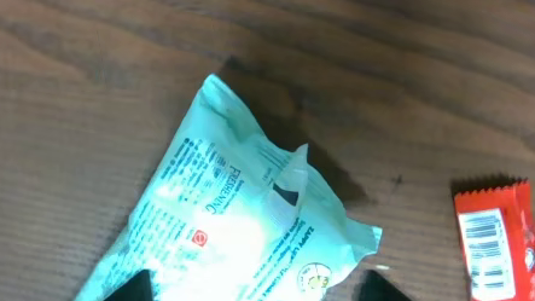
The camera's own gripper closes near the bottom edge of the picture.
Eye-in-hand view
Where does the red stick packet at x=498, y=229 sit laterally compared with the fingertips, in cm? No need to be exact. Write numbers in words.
right nine centimetres
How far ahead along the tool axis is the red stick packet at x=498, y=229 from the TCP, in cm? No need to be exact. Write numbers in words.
five centimetres
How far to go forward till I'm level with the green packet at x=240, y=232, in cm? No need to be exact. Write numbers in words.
three centimetres
